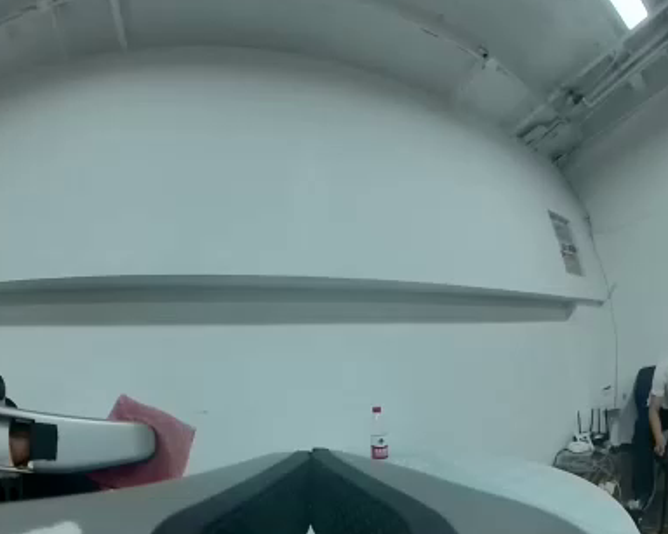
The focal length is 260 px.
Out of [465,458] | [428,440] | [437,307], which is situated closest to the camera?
[465,458]

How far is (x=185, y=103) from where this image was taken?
3.943ft

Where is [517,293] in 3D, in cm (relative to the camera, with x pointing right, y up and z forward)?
(117.8, -11.9, 152.2)

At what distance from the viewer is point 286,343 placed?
1.051 meters

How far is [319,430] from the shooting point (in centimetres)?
95.0

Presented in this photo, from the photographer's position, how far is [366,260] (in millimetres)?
1146

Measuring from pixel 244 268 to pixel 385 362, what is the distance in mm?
761

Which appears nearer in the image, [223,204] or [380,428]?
[380,428]

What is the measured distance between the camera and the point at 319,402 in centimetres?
99.7

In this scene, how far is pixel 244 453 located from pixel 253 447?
41 mm

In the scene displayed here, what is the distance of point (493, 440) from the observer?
3.987 ft

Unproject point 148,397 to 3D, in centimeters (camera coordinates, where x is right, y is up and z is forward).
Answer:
(-71.2, -46.8, 77.7)

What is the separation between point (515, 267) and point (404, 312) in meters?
0.881

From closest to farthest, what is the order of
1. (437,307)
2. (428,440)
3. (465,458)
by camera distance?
(465,458), (428,440), (437,307)

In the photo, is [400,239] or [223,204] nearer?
[223,204]

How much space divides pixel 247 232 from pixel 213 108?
776 millimetres

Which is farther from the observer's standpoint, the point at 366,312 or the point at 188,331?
the point at 366,312

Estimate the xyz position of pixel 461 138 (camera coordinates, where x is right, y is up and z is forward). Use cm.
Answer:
(96.7, 101.2, 191.6)

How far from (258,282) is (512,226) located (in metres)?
1.728

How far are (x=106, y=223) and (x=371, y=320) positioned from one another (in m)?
1.218

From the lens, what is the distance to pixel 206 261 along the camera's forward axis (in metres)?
0.916

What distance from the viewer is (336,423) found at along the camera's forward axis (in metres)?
0.984

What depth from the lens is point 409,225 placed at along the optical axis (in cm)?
132.5
